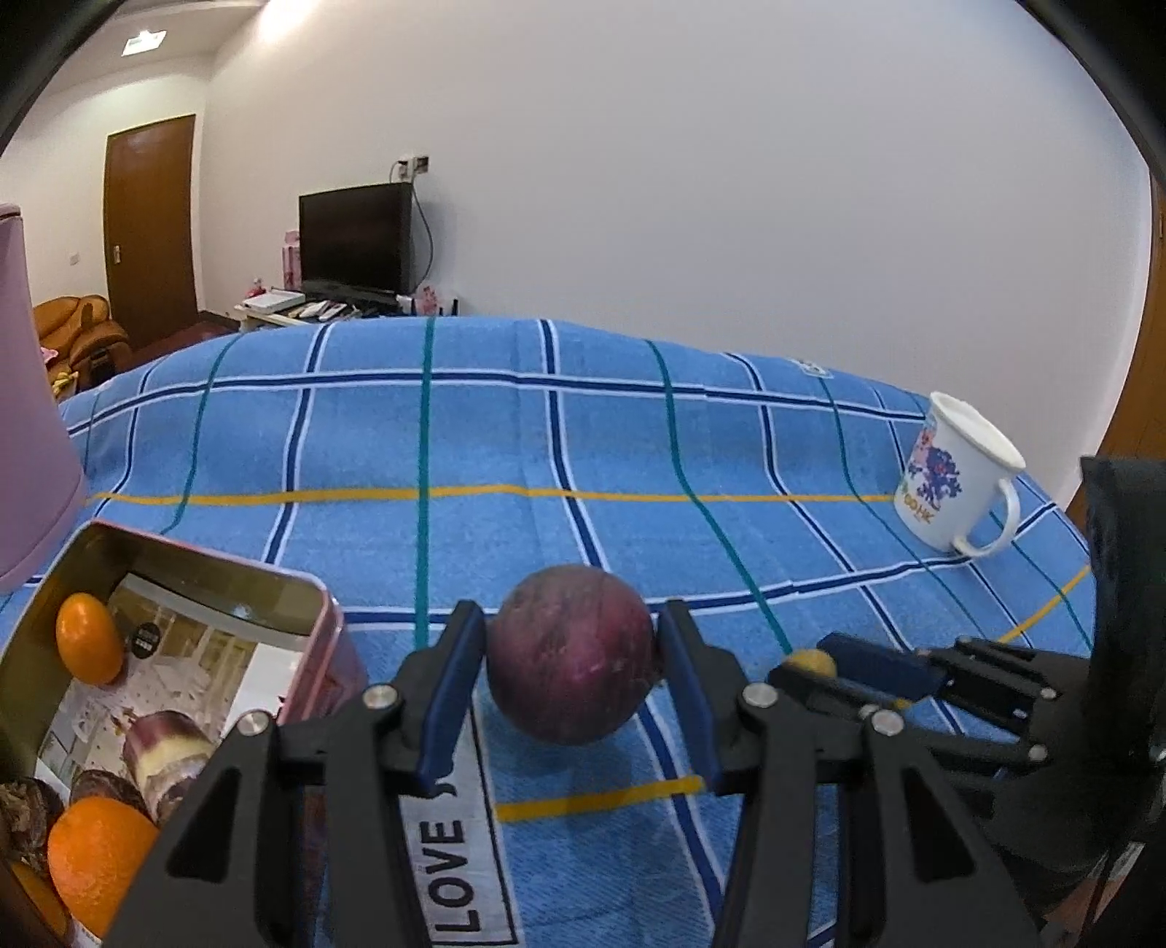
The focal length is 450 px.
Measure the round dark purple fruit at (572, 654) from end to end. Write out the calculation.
True span ≈ 4.4 cm
Endpoints: (486, 666), (654, 643)
Span in the image = sqrt((654 - 486)^2 + (666 - 643)^2) = 170 px
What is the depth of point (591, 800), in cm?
12.0
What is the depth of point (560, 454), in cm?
26.5
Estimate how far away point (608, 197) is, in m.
1.088
